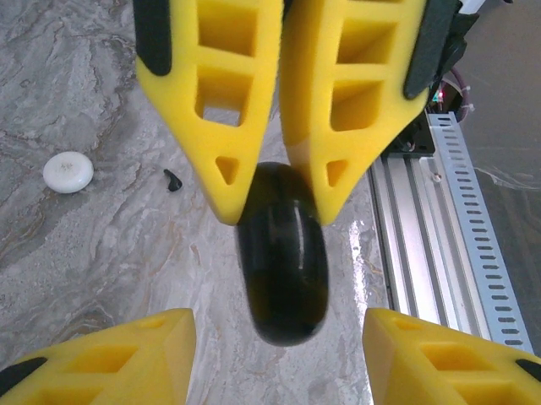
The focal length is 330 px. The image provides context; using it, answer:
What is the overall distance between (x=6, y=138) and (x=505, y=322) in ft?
1.946

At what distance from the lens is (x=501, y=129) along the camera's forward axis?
0.451 meters

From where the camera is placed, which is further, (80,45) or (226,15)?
(80,45)

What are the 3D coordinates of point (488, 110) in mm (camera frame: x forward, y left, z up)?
(465, -303, 131)

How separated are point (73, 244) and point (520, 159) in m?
0.547

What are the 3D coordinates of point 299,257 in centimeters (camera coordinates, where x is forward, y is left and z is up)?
(7.0, -0.5, -1.2)

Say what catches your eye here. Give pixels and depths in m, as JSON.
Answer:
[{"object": "white round disc", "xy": [68, 171], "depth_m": 0.354}]

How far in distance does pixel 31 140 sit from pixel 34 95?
0.239ft

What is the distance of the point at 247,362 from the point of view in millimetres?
303

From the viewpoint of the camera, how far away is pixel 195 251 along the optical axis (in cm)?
34.6

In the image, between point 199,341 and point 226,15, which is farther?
point 199,341

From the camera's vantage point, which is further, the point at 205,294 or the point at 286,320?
the point at 205,294

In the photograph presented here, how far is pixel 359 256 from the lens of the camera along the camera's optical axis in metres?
0.356

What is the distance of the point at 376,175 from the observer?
40.5 centimetres

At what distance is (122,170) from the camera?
0.382 meters

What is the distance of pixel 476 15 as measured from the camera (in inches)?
13.02

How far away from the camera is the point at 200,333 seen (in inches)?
12.25

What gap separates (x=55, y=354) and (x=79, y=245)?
31.9cm
